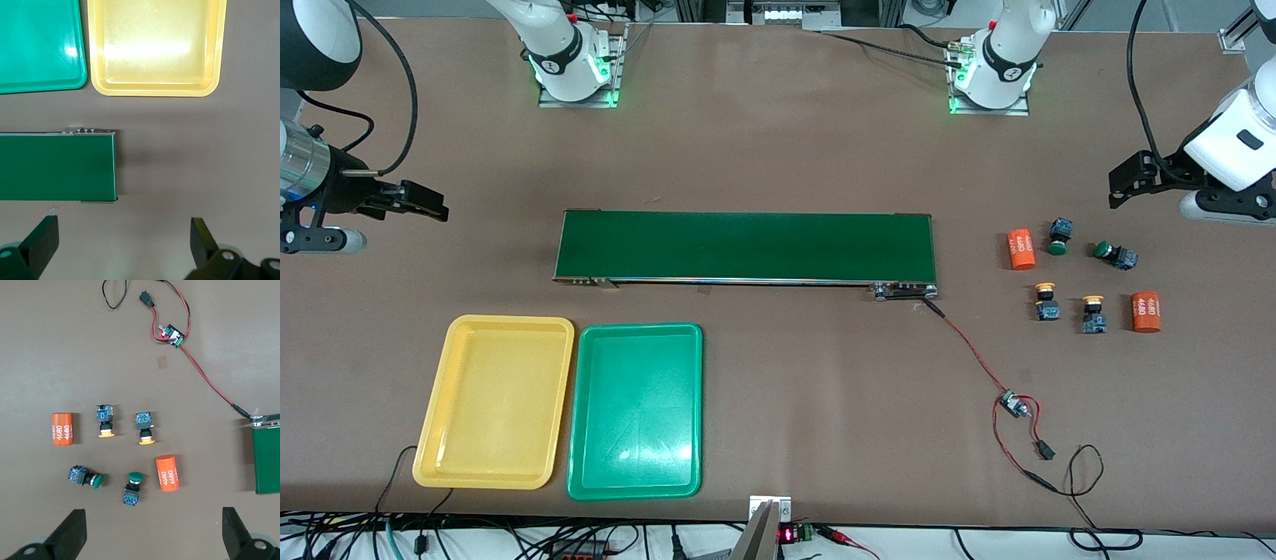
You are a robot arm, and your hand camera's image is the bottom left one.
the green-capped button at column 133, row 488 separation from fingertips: 43.8 centimetres
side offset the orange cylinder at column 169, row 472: right 0.9 centimetres
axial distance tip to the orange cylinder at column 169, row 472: 38.7 centimetres
